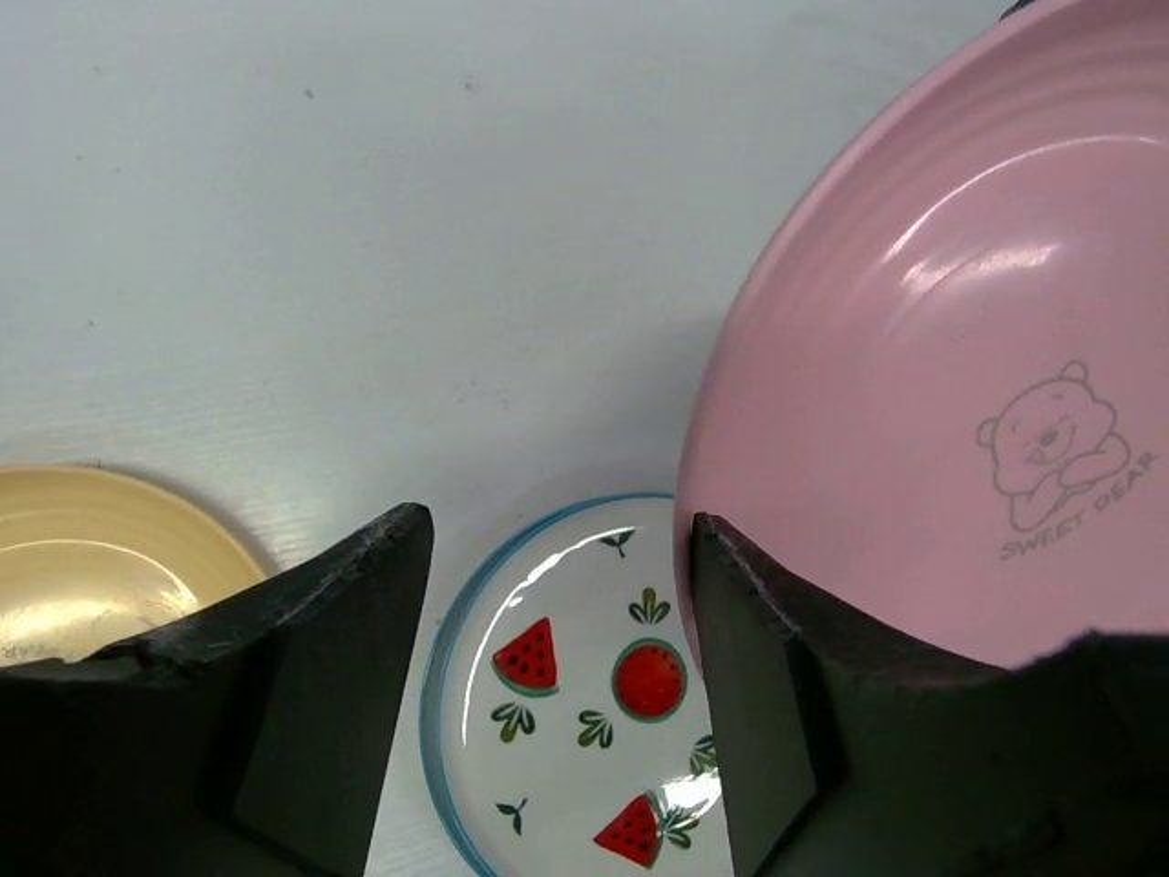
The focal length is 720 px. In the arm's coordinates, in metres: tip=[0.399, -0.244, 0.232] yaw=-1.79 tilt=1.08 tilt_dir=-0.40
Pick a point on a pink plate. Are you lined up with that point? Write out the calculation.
Pink plate: at (932, 421)
Spot straight below the gripper: (435, 549)
Error right in the picture ≈ 0.086 m
Error up in the picture ≈ 0.025 m
Picture right, in the arm's axes = (cos(yaw), sin(yaw)) = (cos(-1.79), sin(-1.79)) = (-0.217, -0.976)
Picture up, in the arm's axes = (-sin(yaw), cos(yaw)) = (0.976, -0.217)
Move = error right × picture right + error up × picture up = 0.086 × (-0.217, -0.976) + 0.025 × (0.976, -0.217) = (0.006, -0.089) m
Target = tip + move = (0.399, -0.244) + (0.006, -0.089) = (0.405, -0.333) m
Length of the move = √(0.006² + (-0.089)²) = 0.089 m
Lined up (within 0.02 m)? 0.089 ≥ 0.02, so no
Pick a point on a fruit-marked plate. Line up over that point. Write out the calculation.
Fruit-marked plate: at (570, 759)
Spot straight below the gripper: (435, 549)
Error right in the picture ≈ 0.066 m
Error up in the picture ≈ -0.097 m
Picture right, in the arm's axes = (cos(yaw), sin(yaw)) = (cos(-1.79), sin(-1.79)) = (-0.217, -0.976)
Picture up, in the arm's axes = (-sin(yaw), cos(yaw)) = (0.976, -0.217)
Move = error right × picture right + error up × picture up = 0.066 × (-0.217, -0.976) + (-0.097) × (0.976, -0.217) = (-0.109, -0.043) m
Target = tip + move = (0.399, -0.244) + (-0.109, -0.043) = (0.290, -0.287) m
Length of the move = √((-0.109)² + (-0.043)²) = 0.117 m
Lined up to begin with (within 0.02 m)? 0.117 ≥ 0.02, so no
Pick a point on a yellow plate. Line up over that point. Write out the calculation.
Yellow plate: at (106, 558)
Spot straight below the gripper: (435, 549)
Error right in the picture ≈ -0.138 m
Error up in the picture ≈ -0.006 m
Picture right, in the arm's axes = (cos(yaw), sin(yaw)) = (cos(-1.79), sin(-1.79)) = (-0.217, -0.976)
Picture up, in the arm's axes = (-sin(yaw), cos(yaw)) = (0.976, -0.217)
Move = error right × picture right + error up × picture up = -0.138 × (-0.217, -0.976) + (-0.006) × (0.976, -0.217) = (0.024, 0.136) m
Target = tip + move = (0.399, -0.244) + (0.024, 0.136) = (0.423, -0.108) m
Length of the move = √(0.024² + 0.136²) = 0.138 m
Lined up to begin with (within 0.02 m)? 0.138 ≥ 0.02, so no
